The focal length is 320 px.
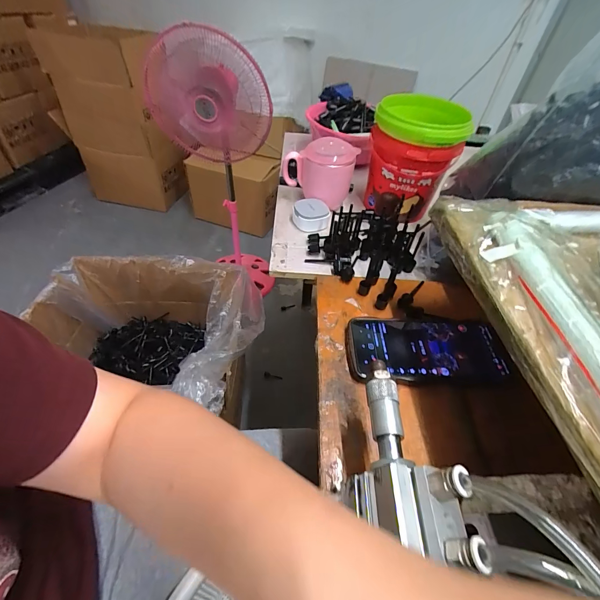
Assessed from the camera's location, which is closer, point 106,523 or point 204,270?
point 106,523

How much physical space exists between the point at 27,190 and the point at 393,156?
2.168m

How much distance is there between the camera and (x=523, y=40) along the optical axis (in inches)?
50.38

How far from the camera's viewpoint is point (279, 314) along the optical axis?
132.1 cm

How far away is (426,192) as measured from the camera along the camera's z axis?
0.490 metres

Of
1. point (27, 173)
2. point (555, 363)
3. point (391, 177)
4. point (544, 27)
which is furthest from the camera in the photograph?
point (27, 173)

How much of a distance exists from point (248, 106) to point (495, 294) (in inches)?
39.07

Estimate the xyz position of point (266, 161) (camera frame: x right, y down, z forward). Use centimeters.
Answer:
(-16.2, -66.8, 155.3)

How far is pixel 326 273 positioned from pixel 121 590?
0.405 metres

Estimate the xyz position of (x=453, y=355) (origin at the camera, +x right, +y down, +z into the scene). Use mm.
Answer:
(163, 59, 342)

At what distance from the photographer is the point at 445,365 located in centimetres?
33.2

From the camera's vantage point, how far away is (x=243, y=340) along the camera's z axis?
0.629 metres

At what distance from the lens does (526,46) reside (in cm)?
130.7

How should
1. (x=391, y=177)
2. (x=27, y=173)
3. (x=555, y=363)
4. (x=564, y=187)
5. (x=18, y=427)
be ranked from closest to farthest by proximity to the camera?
(x=18, y=427)
(x=555, y=363)
(x=564, y=187)
(x=391, y=177)
(x=27, y=173)

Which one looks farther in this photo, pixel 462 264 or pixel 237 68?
pixel 237 68

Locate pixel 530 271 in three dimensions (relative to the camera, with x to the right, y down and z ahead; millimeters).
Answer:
(165, -21, 229)

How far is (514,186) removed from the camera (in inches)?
13.35

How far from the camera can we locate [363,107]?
616 mm

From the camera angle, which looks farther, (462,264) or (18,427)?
(462,264)

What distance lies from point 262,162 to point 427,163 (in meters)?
1.260

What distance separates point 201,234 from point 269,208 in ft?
1.524

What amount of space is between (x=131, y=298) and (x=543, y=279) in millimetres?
945

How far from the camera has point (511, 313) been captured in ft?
0.721
